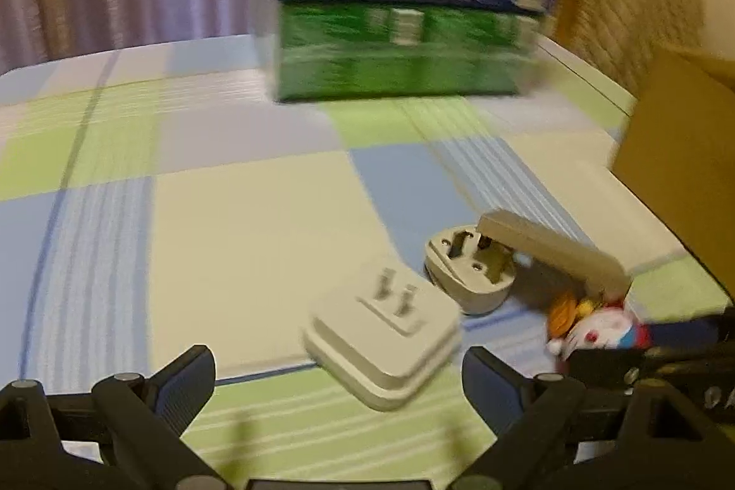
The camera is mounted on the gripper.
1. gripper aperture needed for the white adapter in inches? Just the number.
2.4
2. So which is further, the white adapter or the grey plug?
grey plug
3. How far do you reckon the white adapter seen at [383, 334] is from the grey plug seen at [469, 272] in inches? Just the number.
2.6
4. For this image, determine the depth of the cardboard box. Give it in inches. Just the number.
9.9
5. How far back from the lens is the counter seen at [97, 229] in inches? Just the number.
10.8
